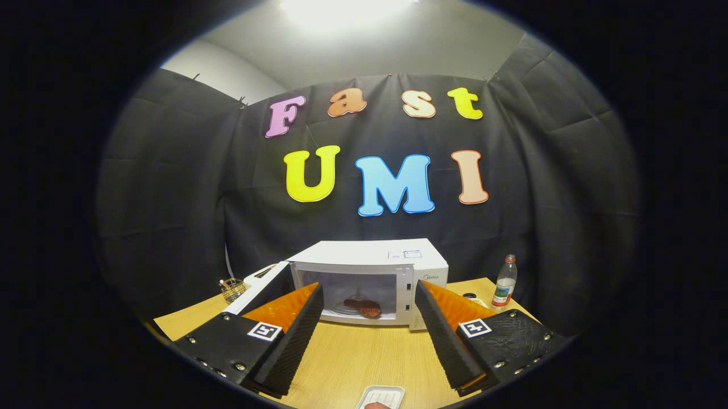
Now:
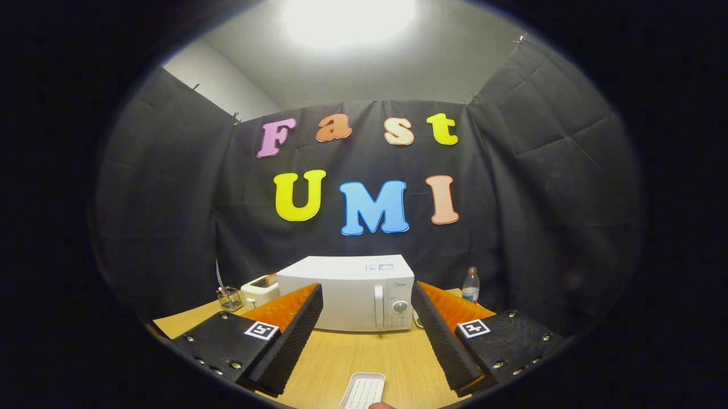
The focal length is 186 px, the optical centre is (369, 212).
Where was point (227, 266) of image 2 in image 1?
[236, 254]
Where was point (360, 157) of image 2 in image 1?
[378, 131]
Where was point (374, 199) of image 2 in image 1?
[395, 175]
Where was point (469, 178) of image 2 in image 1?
[497, 155]
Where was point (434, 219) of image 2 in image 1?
[462, 198]
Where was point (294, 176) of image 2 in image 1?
[306, 153]
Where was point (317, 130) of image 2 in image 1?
[328, 105]
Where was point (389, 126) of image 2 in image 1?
[408, 99]
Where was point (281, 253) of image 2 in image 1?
[293, 238]
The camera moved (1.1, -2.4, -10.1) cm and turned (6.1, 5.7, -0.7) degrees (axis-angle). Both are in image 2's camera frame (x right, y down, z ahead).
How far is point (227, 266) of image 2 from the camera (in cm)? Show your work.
In image 1: (236, 254)
Lens distortion: too large to triangulate
Depth by eye ≈ 86.3 cm
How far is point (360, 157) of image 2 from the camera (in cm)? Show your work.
In image 1: (378, 131)
Lens distortion: too large to triangulate
Depth by eye ≈ 99.2 cm
